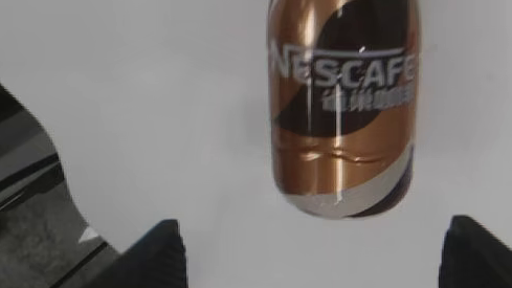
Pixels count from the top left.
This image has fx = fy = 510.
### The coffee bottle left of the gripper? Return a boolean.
False

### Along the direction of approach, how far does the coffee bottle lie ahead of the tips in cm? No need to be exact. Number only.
6

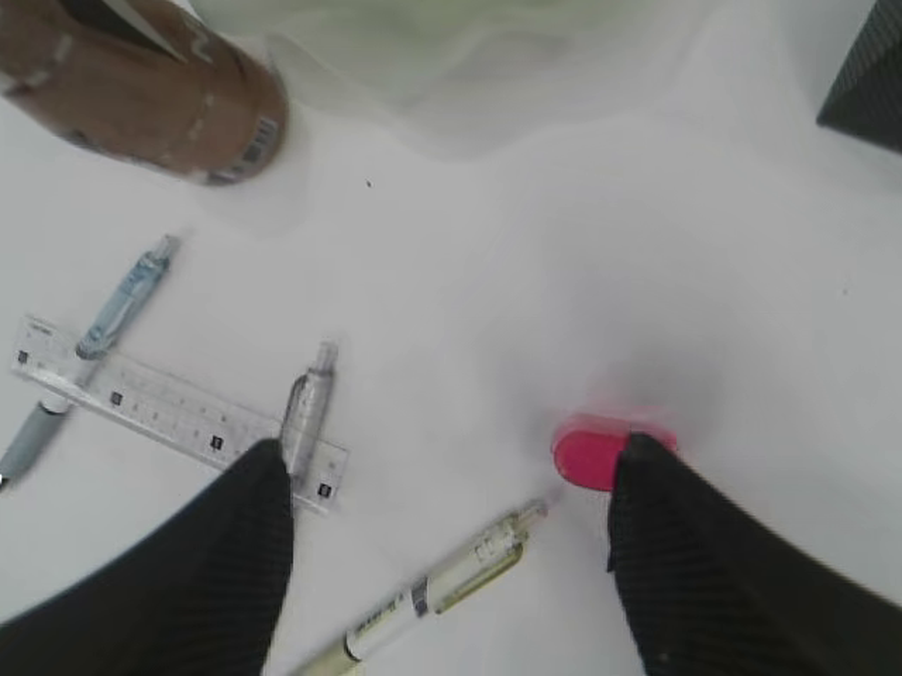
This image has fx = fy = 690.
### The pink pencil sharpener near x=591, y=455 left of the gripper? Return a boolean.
False

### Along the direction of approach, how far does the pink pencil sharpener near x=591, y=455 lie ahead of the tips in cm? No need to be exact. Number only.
8

